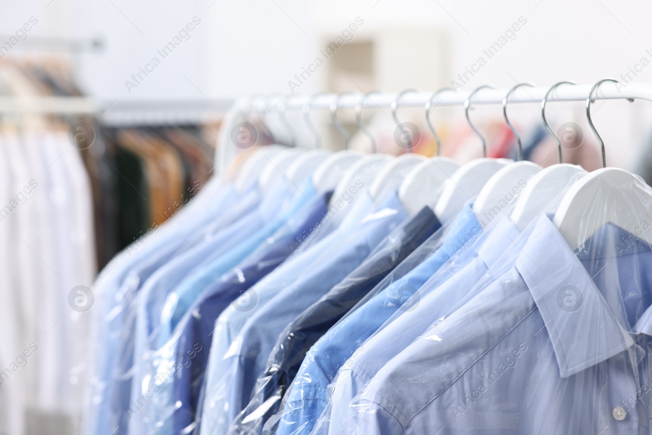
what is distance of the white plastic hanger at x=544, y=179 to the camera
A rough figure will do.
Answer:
approx. 95 centimeters
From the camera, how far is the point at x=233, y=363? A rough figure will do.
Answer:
approx. 102 centimeters
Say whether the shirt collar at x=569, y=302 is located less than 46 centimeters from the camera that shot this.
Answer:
nope
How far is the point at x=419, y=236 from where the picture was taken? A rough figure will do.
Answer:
approx. 102 centimeters
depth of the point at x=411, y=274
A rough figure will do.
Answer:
approx. 95 centimeters
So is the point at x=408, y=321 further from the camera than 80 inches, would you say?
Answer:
nope
